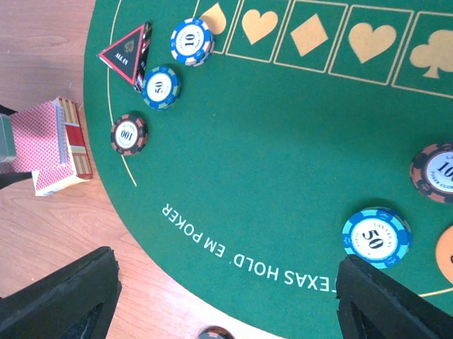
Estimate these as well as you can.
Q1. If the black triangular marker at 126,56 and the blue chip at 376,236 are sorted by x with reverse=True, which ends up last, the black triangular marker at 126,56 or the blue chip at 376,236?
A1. the black triangular marker

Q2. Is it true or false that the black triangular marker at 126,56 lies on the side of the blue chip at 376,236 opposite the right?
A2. true

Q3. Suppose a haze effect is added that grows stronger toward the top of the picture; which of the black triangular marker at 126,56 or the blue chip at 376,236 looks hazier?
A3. the black triangular marker

